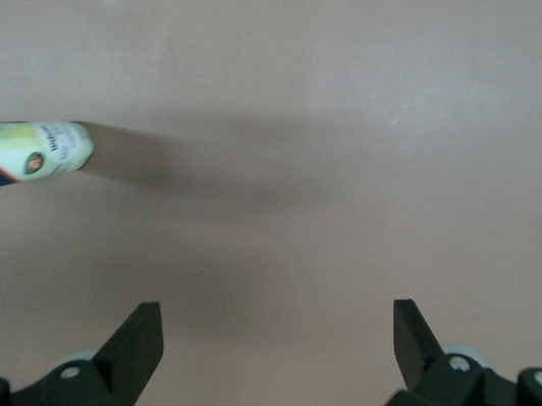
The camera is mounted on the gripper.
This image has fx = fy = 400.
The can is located 16.2 inches from the end effector's fingertips.
